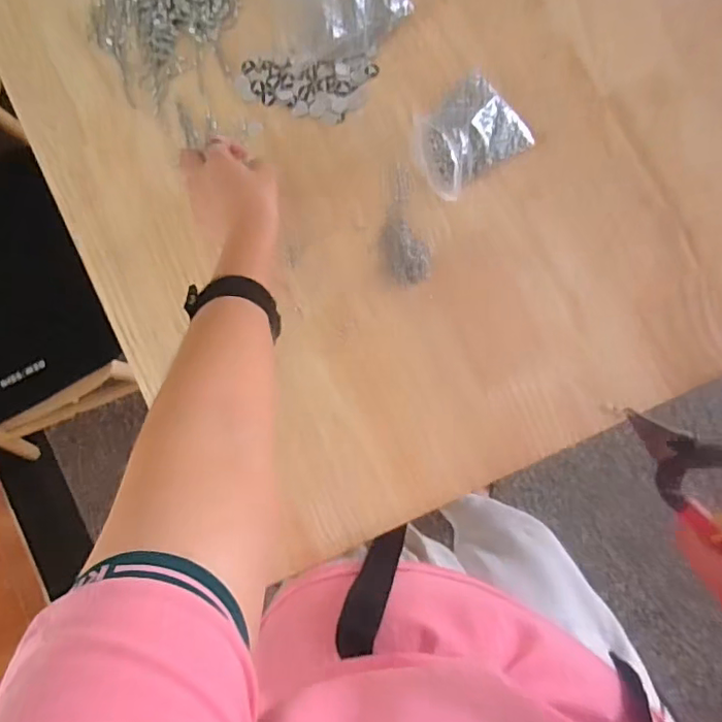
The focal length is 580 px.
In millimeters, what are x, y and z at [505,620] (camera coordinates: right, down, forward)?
(103, 190, 442)

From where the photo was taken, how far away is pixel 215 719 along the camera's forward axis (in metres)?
0.192

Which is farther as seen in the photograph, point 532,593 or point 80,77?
point 532,593

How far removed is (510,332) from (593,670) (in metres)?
0.288

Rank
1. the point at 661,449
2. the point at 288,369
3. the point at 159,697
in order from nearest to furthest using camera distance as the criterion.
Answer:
the point at 159,697
the point at 661,449
the point at 288,369

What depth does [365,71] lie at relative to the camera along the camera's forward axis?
588 mm

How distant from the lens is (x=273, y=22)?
580mm

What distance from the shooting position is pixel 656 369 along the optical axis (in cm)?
58.1

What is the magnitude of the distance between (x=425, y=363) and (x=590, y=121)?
0.287m

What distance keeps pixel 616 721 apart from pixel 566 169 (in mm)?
464

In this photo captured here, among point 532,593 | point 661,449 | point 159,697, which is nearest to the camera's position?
point 159,697

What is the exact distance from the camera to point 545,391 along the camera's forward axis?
0.583 metres

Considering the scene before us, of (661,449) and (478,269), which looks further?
(478,269)

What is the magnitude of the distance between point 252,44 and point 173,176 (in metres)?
0.157

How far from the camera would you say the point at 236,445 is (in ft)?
1.094

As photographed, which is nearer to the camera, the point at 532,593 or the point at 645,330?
the point at 645,330

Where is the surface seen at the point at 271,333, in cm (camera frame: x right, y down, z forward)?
(-7.1, -2.1, 44.4)

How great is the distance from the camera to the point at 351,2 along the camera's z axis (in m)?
0.532

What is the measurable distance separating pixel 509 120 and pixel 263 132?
0.791ft

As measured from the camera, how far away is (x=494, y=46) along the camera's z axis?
0.602 meters

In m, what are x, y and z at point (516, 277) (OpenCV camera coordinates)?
(0.147, -0.081, 0.585)

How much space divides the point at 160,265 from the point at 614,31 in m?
0.506

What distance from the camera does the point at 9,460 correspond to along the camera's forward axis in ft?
4.212
